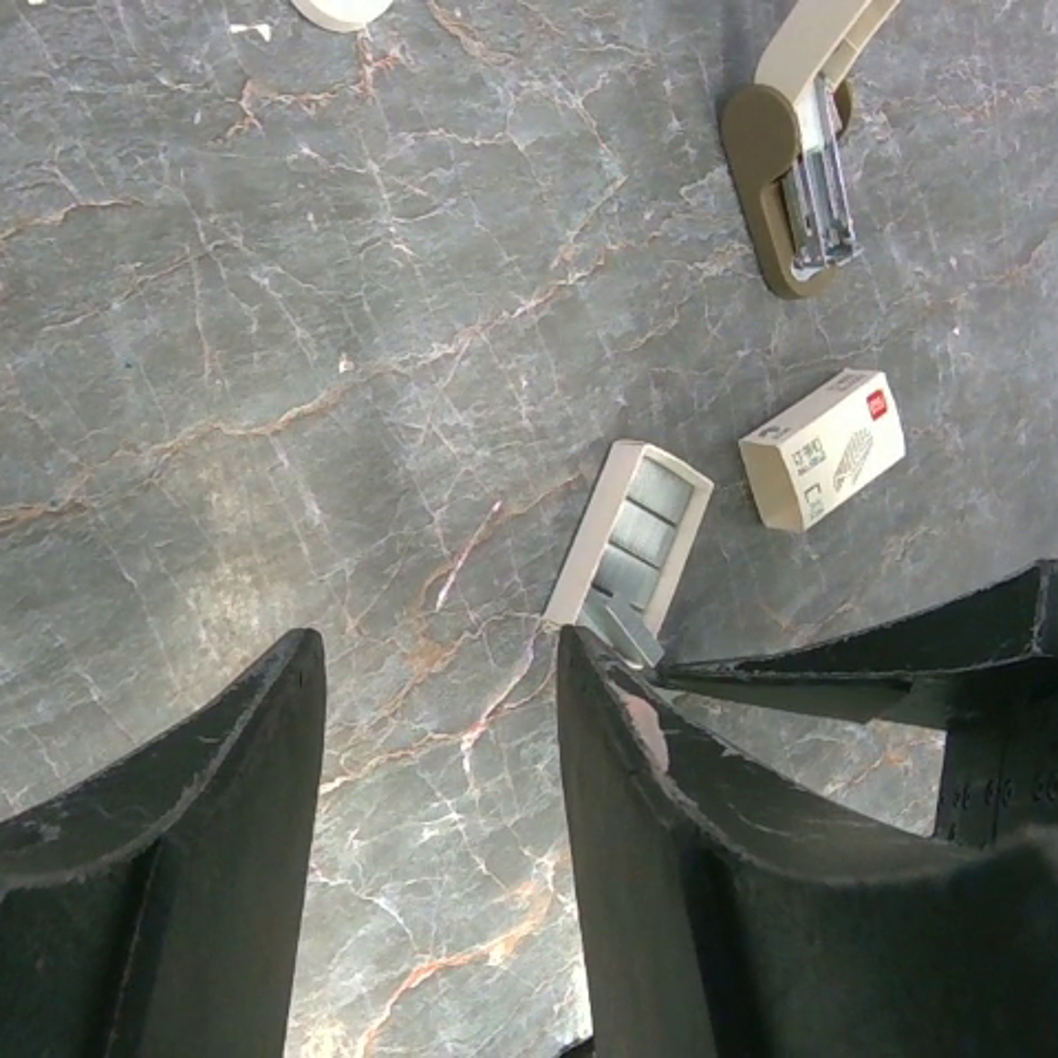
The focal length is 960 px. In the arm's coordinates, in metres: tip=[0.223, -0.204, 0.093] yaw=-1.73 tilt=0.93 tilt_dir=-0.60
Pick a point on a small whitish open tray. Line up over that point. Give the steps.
Small whitish open tray: at (629, 536)
Where the gripper would land: (261, 589)
Gap right in the picture ≈ 0.101 m
Gap up in the picture ≈ 0.008 m
Picture right, in the arm's axes = (cos(yaw), sin(yaw)) = (cos(-1.73), sin(-1.73)) = (-0.159, -0.987)
Picture up, in the arm's axes = (-sin(yaw), cos(yaw)) = (0.987, -0.159)
Move = gap right × picture right + gap up × picture up = 0.101 × (-0.159, -0.987) + 0.008 × (0.987, -0.159) = (-0.008, -0.101) m
Target = tip + move = (0.223, -0.204) + (-0.008, -0.101) = (0.215, -0.305) m
Distance to move = √((-0.008)² + (-0.101)²) = 0.101 m
Lined up before moving (within 0.02 m)? 0.101 ≥ 0.02, so no
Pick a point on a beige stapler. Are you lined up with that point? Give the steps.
Beige stapler: at (796, 155)
Where the gripper would land: (261, 589)
Gap right in the picture ≈ 0.150 m
Gap up in the picture ≈ 0.114 m
Picture right, in the arm's axes = (cos(yaw), sin(yaw)) = (cos(-1.73), sin(-1.73)) = (-0.159, -0.987)
Picture up, in the arm's axes = (-sin(yaw), cos(yaw)) = (0.987, -0.159)
Move = gap right × picture right + gap up × picture up = 0.150 × (-0.159, -0.987) + 0.114 × (0.987, -0.159) = (0.089, -0.166) m
Target = tip + move = (0.223, -0.204) + (0.089, -0.166) = (0.312, -0.370) m
Distance to move = √(0.089² + (-0.166)²) = 0.188 m
Lined up (within 0.02 m)? 0.188 ≥ 0.02, so no
